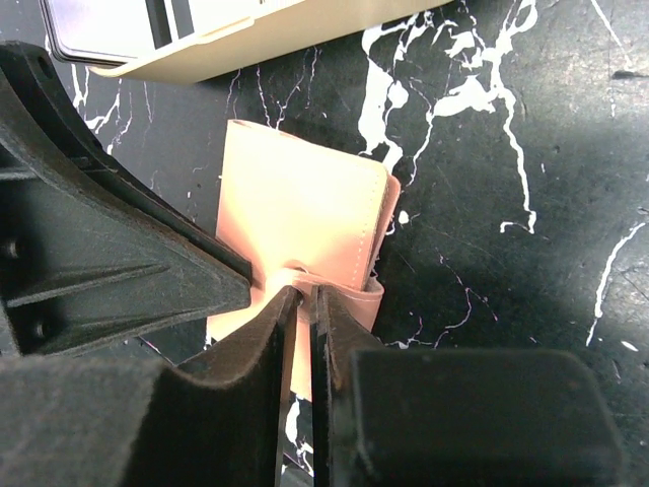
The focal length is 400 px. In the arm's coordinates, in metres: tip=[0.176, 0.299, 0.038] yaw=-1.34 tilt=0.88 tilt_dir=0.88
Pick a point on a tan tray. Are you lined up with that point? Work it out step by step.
Tan tray: pixel (258, 30)
Going straight down, the gripper lands at: (313, 288)
Error right in the image ≈ -0.007 m
Error up in the image ≈ 0.088 m
Image right, in the arm's axes = (cos(yaw), sin(yaw)) = (cos(-1.34), sin(-1.34)) = (0.229, -0.973)
Image up, in the arm's axes = (-sin(yaw), cos(yaw)) = (0.973, 0.229)
Move = error right * image right + error up * image up = -0.007 * (0.229, -0.973) + 0.088 * (0.973, 0.229) = (0.084, 0.027) m
Target = tip + move = (0.176, 0.299) + (0.084, 0.027) = (0.260, 0.326) m
Distance to move = sqrt(0.084^2 + 0.027^2) = 0.088 m
Lined up (within 0.02 m)? 0.088 >= 0.02, so no
